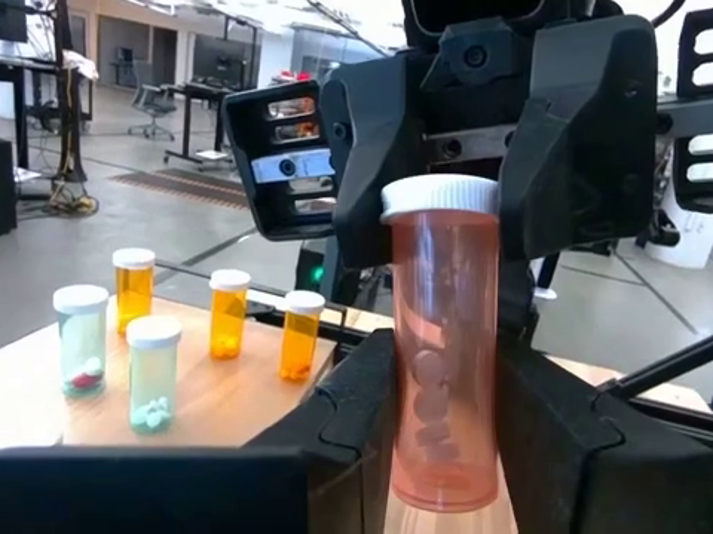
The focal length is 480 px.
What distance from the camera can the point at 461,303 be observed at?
9.1 cm

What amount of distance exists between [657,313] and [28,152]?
528.1cm

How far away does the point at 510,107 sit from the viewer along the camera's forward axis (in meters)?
0.160

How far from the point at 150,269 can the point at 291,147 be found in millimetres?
222

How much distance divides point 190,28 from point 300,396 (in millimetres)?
5888

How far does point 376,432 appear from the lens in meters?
0.066

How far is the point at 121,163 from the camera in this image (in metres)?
5.251

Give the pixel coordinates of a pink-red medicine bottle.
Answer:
(443, 349)

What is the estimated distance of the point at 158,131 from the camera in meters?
5.967

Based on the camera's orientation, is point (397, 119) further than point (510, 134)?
No

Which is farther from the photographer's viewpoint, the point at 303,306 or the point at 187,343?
the point at 187,343

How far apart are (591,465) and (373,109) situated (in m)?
0.113

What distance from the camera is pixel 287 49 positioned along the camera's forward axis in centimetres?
521.2

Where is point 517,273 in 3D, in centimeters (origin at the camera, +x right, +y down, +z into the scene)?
(20.1, 0.8, 58.2)

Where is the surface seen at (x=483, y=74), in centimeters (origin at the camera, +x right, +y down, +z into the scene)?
(4.3, -6.5, 16.0)

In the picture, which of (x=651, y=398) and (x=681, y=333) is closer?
(x=651, y=398)

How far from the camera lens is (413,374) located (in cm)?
9.2

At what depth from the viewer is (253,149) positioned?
0.193 m
